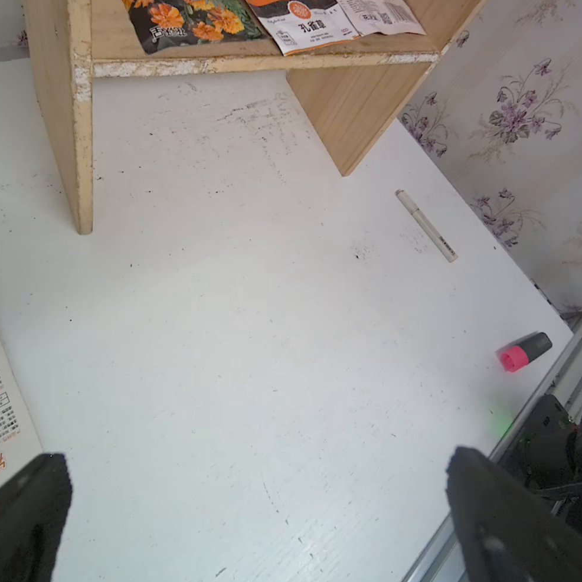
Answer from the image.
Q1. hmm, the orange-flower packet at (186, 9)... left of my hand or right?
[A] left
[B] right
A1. [A]

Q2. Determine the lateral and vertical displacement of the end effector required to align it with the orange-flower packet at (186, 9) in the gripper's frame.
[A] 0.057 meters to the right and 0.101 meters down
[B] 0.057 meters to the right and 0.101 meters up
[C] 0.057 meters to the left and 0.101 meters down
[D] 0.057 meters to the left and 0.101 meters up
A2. [D]

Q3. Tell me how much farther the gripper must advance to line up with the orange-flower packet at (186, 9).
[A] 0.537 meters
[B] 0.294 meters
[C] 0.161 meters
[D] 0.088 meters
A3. [B]

